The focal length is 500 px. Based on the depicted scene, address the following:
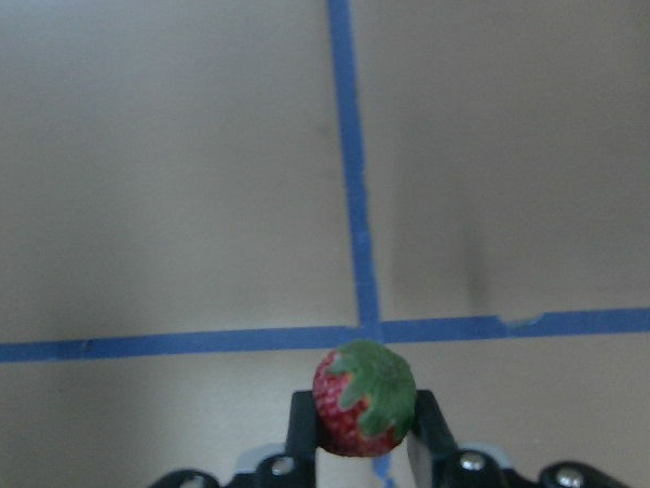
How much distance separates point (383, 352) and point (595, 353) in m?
0.103

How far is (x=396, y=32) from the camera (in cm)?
21.3

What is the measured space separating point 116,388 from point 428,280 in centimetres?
15.5

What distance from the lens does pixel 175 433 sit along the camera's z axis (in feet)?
0.766

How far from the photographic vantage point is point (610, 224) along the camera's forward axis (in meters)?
0.200

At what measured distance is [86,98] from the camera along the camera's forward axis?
24.0 centimetres

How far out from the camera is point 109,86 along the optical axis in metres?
0.238

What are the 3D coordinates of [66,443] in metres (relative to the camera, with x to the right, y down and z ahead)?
(-0.126, 0.098, 0.244)

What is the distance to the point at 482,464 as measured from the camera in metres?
0.112

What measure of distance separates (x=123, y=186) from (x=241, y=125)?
0.064 meters

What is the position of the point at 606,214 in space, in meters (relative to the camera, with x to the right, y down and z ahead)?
(0.112, -0.012, 0.200)

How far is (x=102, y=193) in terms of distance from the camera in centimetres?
23.9

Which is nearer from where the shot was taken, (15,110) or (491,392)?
(491,392)

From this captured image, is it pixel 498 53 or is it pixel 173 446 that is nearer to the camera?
pixel 498 53

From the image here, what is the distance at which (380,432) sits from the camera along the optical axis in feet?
0.453

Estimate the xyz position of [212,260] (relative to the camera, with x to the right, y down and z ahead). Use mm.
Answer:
(-52, 8, 229)

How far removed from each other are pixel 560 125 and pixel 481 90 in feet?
0.115

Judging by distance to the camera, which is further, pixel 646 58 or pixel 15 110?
pixel 15 110

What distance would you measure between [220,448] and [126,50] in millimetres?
191

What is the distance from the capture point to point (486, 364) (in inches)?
8.21

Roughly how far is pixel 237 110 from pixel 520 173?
0.126 meters
